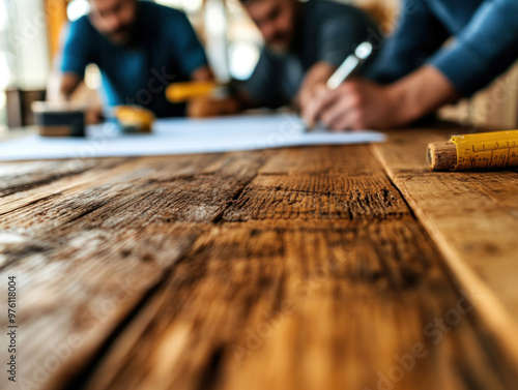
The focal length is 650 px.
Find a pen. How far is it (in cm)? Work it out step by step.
Location: (348, 68)
Opposite edges: (306, 130), (369, 42)
Size in pixels = √((369 − 306)² + (130 − 42)²) = 108 px
Real size ≈ 13.5 cm
Depth = focal length × real size ÷ size in pixels = 650 × 13.5 ÷ 108 = 81.2 cm
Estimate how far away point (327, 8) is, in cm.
117.5
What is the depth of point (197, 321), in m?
0.408
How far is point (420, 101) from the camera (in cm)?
75.4
